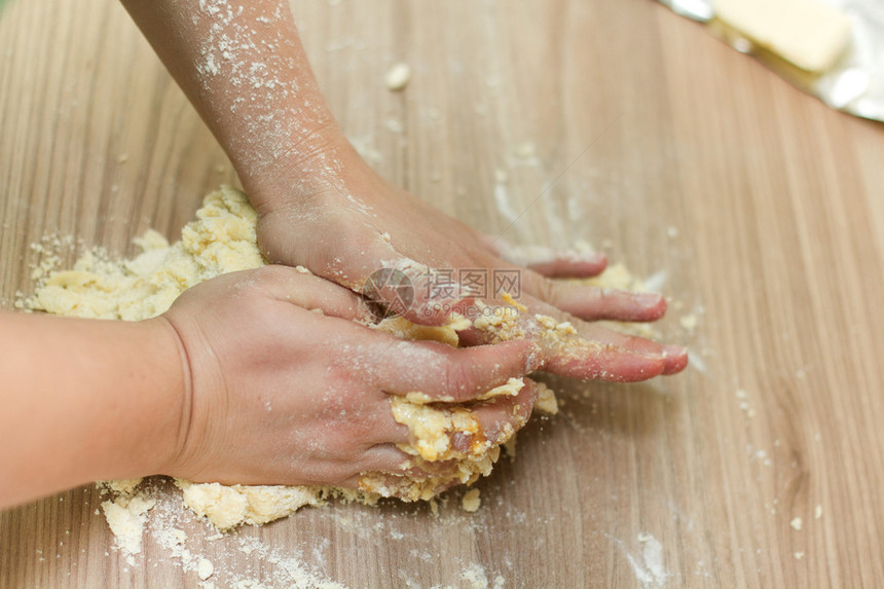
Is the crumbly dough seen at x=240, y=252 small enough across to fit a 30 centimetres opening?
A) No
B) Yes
B) Yes

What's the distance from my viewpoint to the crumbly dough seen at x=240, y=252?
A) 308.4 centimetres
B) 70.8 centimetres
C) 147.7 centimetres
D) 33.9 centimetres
D) 33.9 centimetres

